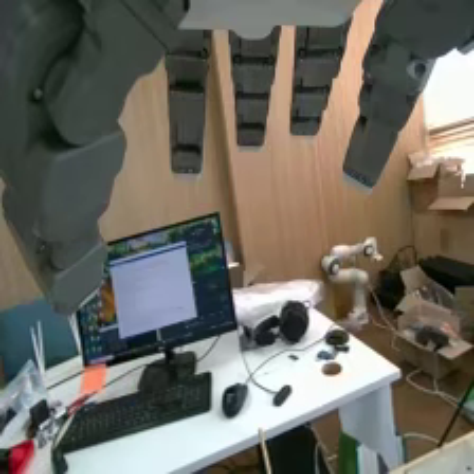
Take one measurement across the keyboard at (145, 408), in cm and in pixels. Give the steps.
Real size ≈ 43.8 cm
Edge pixels: (66, 432), (210, 390)
Apparent size = sqrt((210 - 66)^2 + (432 - 390)^2) = 150 px
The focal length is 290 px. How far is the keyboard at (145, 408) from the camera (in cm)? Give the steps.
Depth = focal length * real size / apparent size = 290 * 43.8 / 150 = 84.7 cm
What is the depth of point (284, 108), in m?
2.63
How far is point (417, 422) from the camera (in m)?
1.65
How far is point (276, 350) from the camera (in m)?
1.03
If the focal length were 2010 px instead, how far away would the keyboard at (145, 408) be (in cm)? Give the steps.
Depth = focal length * real size / apparent size = 2010 * 43.8 / 150 = 586.9 cm
